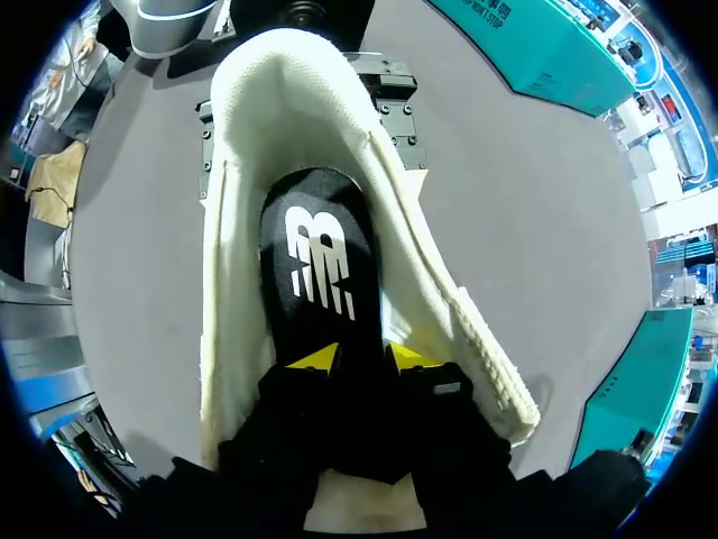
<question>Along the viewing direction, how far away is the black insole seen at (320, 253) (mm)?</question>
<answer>The camera sees the black insole seen at (320, 253) at a depth of 115 millimetres.</answer>
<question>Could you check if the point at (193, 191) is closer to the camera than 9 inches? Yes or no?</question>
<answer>Yes</answer>
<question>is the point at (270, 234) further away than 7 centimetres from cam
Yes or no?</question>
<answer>Yes</answer>
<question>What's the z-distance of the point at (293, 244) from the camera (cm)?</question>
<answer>The depth of the point at (293, 244) is 11 centimetres.</answer>
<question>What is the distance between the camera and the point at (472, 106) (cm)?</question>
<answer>In this image, the depth of the point at (472, 106) is roughly 18 centimetres.</answer>
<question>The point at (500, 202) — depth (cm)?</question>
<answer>Relative to the camera, the point at (500, 202) sits at a depth of 17 centimetres.</answer>
